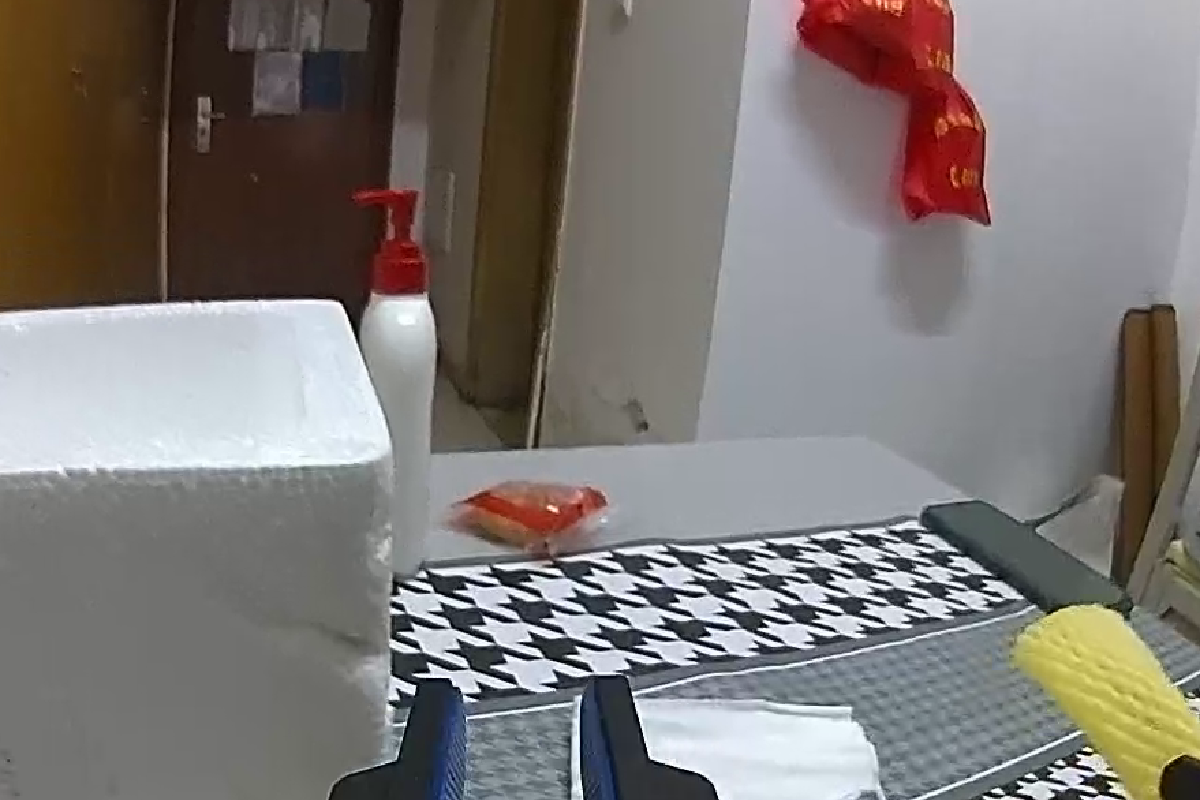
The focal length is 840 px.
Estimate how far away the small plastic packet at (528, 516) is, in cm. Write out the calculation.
True size ≈ 8.2 cm
Edges: (455, 510), (594, 523)
Apparent size = √((594 − 455)² + (523 − 510)²) = 140 px
Depth = focal length × true size / apparent size = 840 × 8.2 / 140 = 49.2 cm
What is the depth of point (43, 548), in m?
0.15
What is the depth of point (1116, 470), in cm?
200.8
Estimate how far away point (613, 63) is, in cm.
176.2
